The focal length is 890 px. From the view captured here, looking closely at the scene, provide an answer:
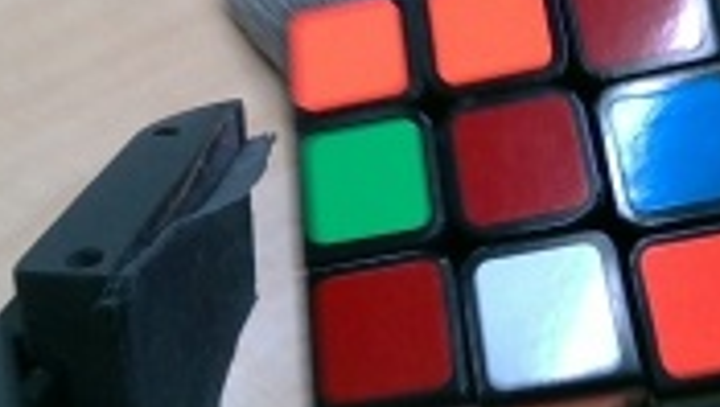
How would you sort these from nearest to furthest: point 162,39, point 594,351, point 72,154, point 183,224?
point 183,224 → point 594,351 → point 72,154 → point 162,39

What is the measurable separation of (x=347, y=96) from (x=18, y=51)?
0.489ft

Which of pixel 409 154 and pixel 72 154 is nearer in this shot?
pixel 409 154

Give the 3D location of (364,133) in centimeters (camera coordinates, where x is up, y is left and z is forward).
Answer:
(1.1, -0.1, 13.4)

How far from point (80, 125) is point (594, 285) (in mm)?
163

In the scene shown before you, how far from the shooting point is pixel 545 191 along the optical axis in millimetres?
125

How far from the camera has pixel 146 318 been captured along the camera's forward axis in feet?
0.251

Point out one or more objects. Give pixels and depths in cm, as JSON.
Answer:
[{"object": "cube", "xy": [524, 195], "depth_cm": 12.6}]

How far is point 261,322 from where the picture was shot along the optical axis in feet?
0.709

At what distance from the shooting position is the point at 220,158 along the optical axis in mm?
98

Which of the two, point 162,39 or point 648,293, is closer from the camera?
point 648,293

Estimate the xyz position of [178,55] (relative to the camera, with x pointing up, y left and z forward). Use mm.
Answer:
(45, 53, 269)

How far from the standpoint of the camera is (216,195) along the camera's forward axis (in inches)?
3.64

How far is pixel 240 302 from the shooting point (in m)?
0.097

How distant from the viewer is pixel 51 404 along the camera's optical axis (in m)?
0.074

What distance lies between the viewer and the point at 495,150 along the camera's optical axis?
0.422 ft

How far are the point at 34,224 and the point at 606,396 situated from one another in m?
0.149

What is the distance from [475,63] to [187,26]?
0.546 ft
